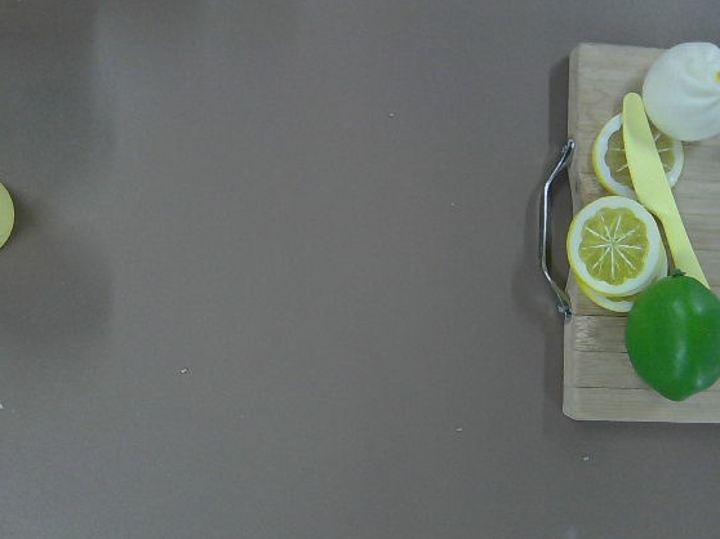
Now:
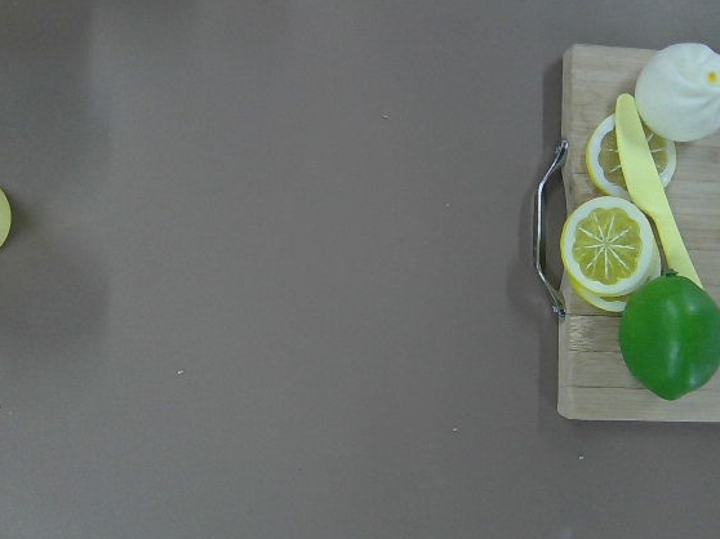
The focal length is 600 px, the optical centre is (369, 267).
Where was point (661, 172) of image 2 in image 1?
[668, 171]
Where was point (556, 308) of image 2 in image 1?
[562, 308]
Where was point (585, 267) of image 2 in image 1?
[591, 267]
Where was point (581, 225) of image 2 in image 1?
[587, 224]
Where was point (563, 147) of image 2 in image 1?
[569, 146]
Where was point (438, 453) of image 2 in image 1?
[442, 453]
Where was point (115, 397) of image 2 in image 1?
[118, 396]
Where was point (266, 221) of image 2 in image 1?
[270, 219]
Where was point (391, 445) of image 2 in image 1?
[395, 445]
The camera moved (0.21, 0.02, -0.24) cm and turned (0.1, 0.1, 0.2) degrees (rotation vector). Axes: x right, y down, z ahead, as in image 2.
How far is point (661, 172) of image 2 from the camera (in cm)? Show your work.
Match in image 1: (668, 171)
Lens distortion: small
With the camera's turn undone = (668, 171) rotated by (-0.1, -0.1, -0.2) degrees = (666, 171)
Shift in x = 666 - 661 = 5 px, too small to triangulate
Depth by eye ~ 37.9 cm
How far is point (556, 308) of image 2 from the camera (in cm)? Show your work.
Match in image 1: (562, 308)
Lens distortion: small
With the camera's turn undone = (562, 308) rotated by (-0.1, -0.1, -0.2) degrees = (561, 308)
Shift in x = 561 - 556 = 5 px, too small to triangulate
Depth by eye ~ 37.8 cm
